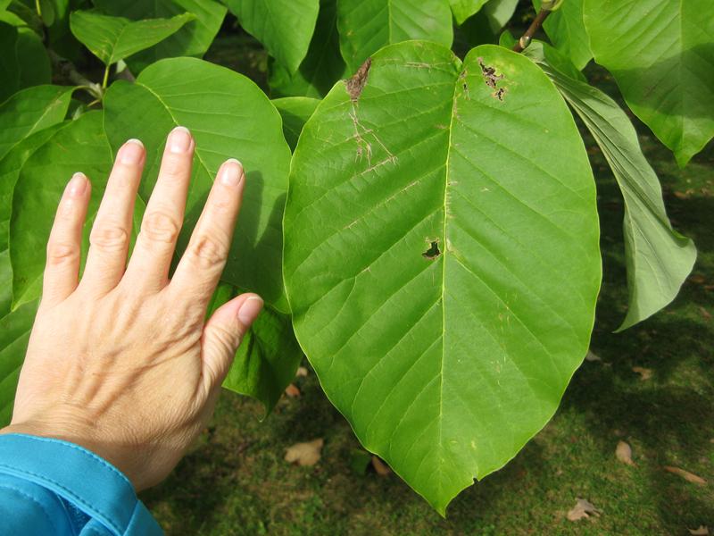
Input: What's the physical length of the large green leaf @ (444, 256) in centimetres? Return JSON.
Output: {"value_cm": 25.5}
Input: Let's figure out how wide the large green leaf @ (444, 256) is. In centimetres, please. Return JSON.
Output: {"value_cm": 17.2}
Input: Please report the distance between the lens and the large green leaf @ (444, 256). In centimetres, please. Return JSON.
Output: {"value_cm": 60.0}
